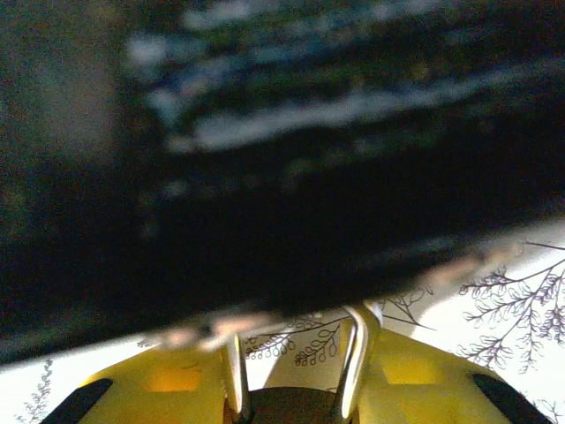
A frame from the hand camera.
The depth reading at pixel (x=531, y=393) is 99 mm.
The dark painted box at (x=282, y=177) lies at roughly 100 mm from the camera.
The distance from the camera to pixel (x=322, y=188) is 101 mm.
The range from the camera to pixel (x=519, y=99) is 106 mm.
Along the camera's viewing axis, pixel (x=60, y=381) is 93 mm out.
